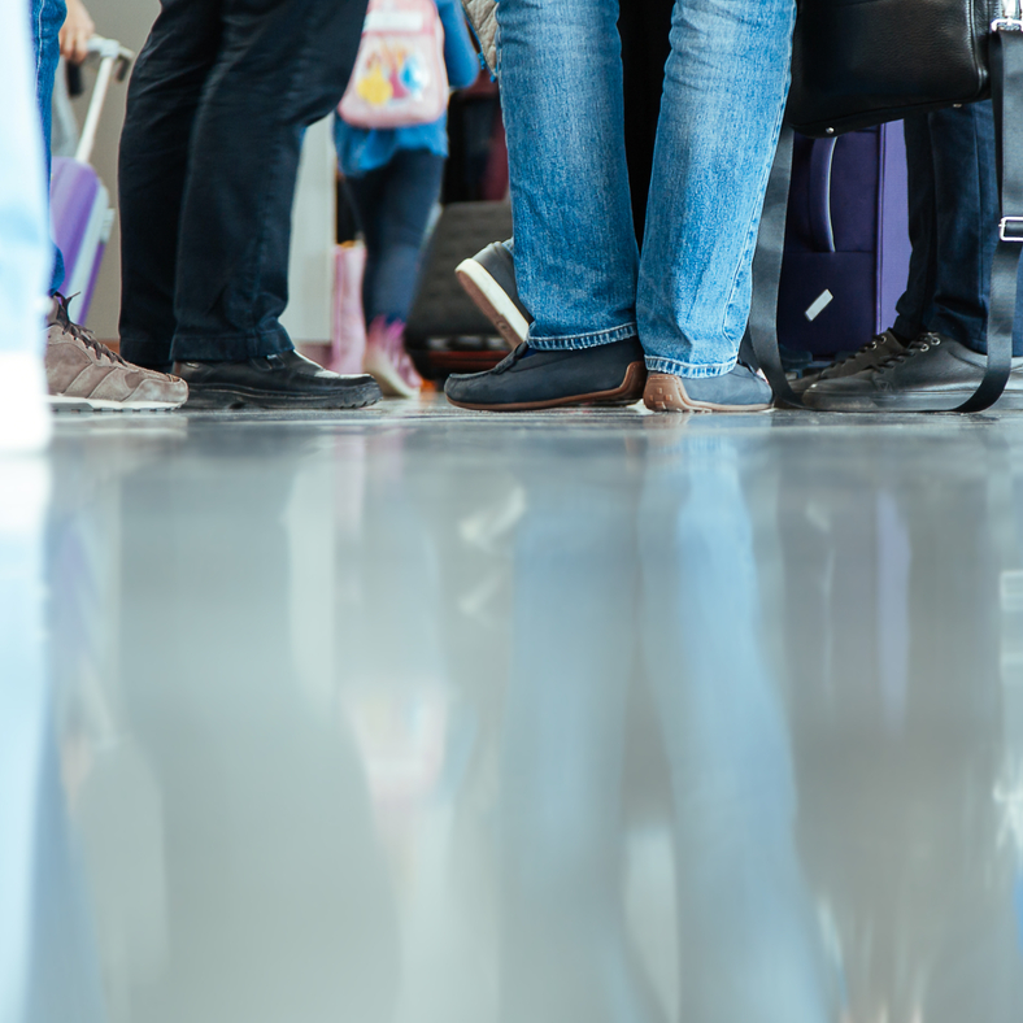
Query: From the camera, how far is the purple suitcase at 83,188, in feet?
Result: 16.2
